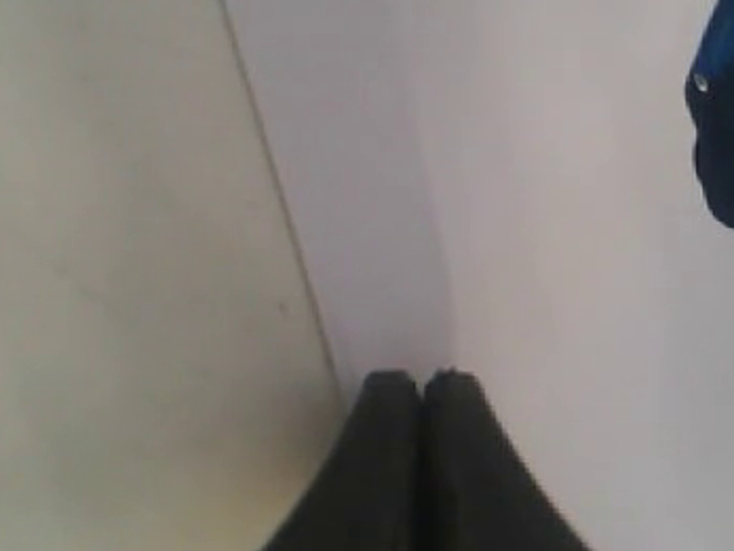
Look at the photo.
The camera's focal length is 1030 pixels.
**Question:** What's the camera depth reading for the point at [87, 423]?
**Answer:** roughly 117 mm

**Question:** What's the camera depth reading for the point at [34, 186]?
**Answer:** roughly 108 mm

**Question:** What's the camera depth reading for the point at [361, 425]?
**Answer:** roughly 103 mm

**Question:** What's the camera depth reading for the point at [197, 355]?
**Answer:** roughly 120 mm

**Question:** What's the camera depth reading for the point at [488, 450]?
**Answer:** roughly 98 mm

